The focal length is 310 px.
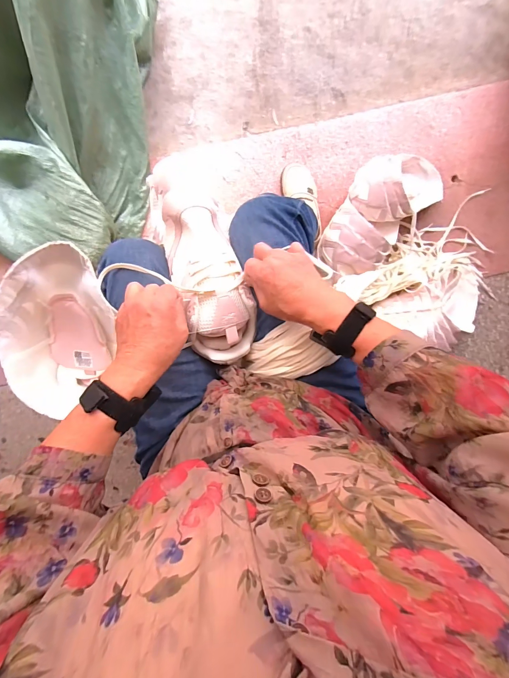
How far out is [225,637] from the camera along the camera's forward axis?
0.147 m

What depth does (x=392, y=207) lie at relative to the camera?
0.729 meters

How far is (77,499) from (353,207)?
0.768 meters

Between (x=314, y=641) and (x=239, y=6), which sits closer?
(x=314, y=641)

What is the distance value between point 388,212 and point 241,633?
80.0cm

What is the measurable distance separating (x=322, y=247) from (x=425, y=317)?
0.305 metres

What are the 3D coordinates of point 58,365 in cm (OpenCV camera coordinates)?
(-27.9, 3.7, 44.6)

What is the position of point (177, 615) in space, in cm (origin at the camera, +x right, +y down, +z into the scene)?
(-3.9, 14.1, 16.0)

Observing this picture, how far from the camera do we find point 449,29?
856 mm

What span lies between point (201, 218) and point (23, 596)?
0.389m

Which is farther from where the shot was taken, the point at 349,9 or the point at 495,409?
the point at 349,9

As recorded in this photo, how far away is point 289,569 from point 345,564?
31 mm

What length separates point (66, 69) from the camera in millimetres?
633

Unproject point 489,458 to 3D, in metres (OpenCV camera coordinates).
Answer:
(0.175, 0.089, 0.233)

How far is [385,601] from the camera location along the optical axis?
156 millimetres

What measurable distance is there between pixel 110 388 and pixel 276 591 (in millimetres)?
216

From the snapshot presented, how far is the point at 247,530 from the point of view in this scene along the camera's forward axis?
189 mm

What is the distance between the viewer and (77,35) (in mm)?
607

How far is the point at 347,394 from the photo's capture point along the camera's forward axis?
41.7 centimetres

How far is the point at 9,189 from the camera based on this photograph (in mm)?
763

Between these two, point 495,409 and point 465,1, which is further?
point 465,1

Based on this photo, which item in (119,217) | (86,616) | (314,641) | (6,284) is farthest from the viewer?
(119,217)

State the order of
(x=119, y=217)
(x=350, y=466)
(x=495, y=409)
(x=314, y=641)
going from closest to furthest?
(x=314, y=641)
(x=350, y=466)
(x=495, y=409)
(x=119, y=217)
